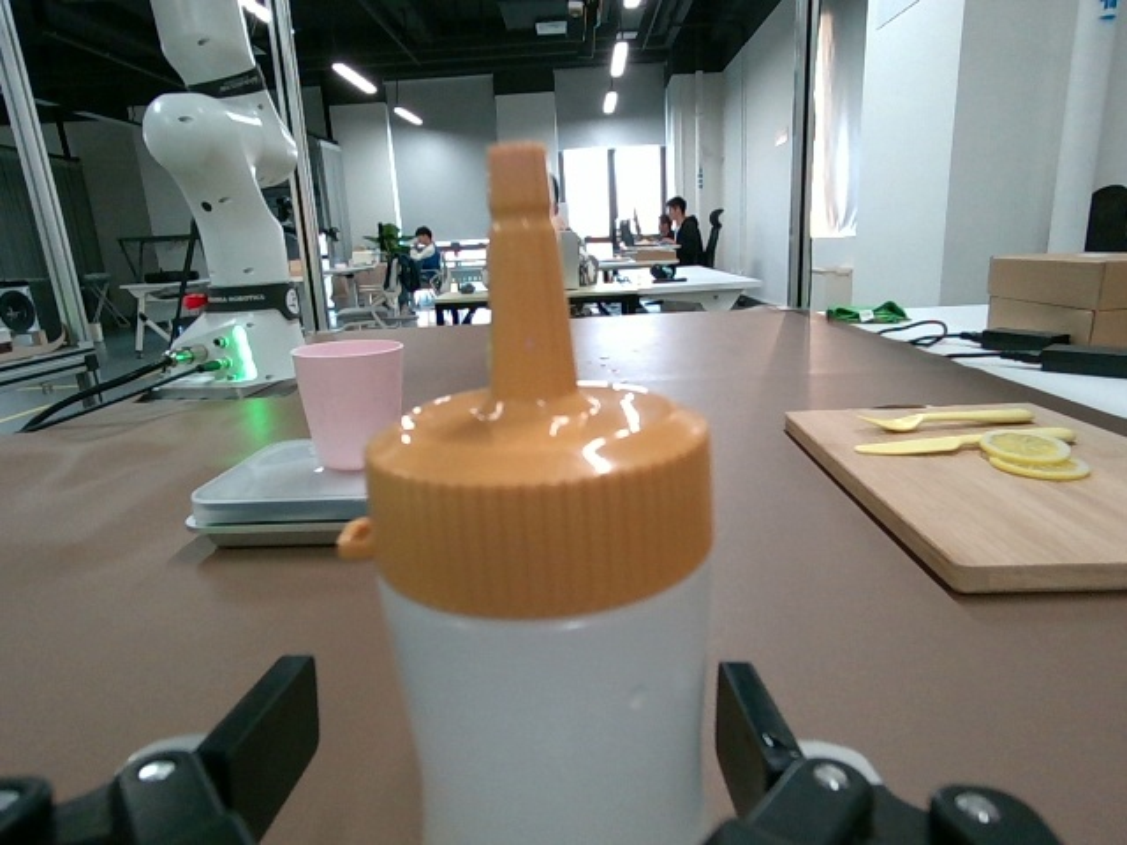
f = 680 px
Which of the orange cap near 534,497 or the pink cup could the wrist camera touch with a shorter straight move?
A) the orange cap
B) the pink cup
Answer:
A
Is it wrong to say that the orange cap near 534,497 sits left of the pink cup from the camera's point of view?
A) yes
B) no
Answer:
A
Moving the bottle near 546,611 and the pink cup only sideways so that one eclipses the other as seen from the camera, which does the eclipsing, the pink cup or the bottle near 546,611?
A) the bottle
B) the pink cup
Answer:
A
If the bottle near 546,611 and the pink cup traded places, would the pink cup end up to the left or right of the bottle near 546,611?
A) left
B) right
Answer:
B
